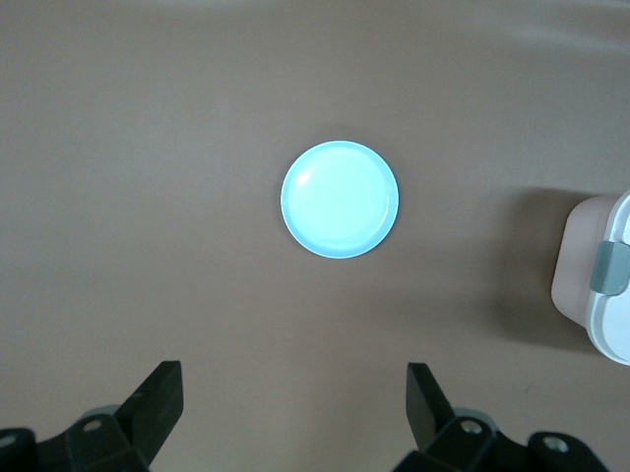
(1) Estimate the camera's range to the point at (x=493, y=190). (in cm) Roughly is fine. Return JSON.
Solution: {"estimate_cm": 61}
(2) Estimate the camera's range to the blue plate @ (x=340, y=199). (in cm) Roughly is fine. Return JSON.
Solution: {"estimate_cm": 62}
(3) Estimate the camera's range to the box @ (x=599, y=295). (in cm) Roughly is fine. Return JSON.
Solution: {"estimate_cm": 47}
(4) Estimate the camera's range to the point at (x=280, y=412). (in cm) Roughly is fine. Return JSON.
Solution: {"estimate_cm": 67}
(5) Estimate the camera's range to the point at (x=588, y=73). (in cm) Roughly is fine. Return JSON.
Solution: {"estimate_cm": 59}
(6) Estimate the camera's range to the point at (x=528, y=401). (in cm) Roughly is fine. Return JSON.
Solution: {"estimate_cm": 65}
